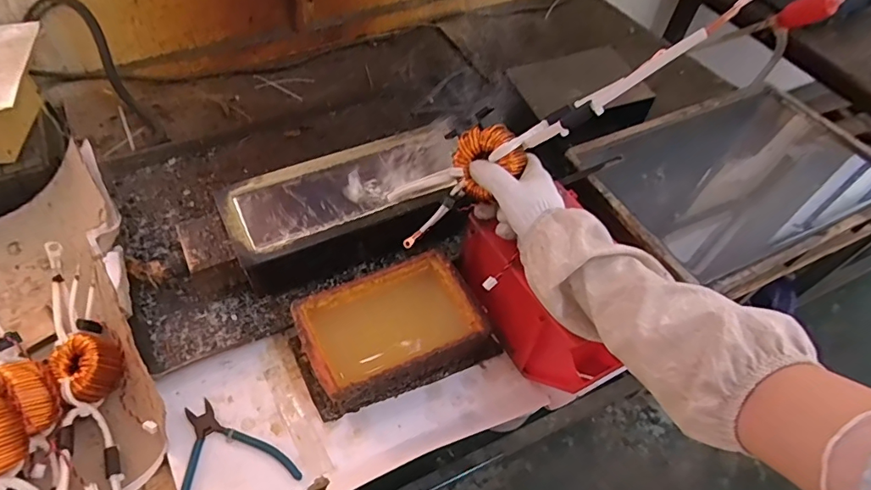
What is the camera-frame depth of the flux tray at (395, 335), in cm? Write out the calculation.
Edges: (300, 366), (475, 300)
Physical size parallel to the image plane ≈ 22.3 cm
Size in pixels = sqrt((475 - 300)^2 + (366 - 300)^2) = 187 px
Focal length ≈ 490 px
Distance = focal length * physical size / size in pixels = 490 * 22.3 / 187 = 58.4 cm
